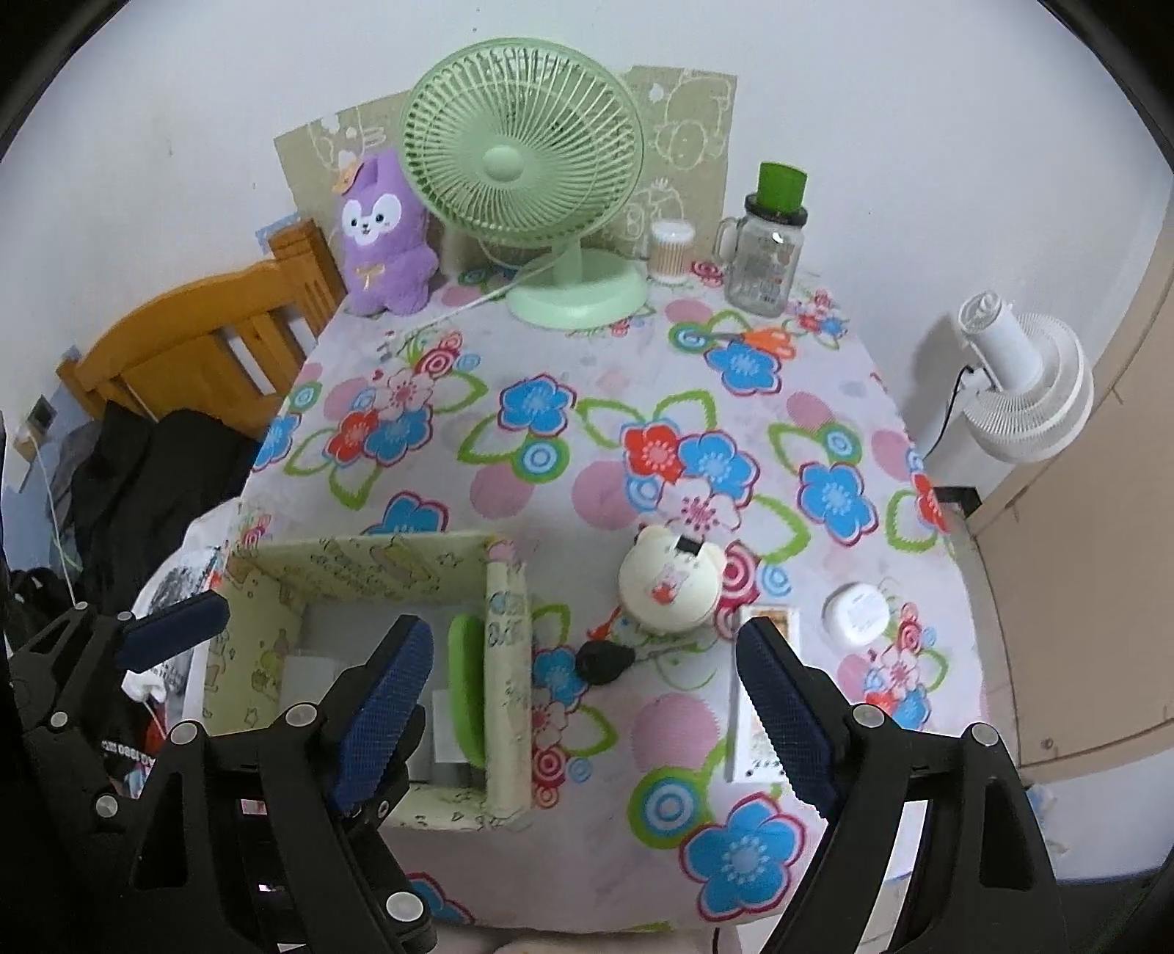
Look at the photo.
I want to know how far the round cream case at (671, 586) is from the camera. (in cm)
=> around 30.9 cm
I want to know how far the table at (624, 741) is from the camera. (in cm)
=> around 26.2 cm
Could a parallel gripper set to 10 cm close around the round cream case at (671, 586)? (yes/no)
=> yes
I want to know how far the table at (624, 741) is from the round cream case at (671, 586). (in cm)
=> around 11.2 cm
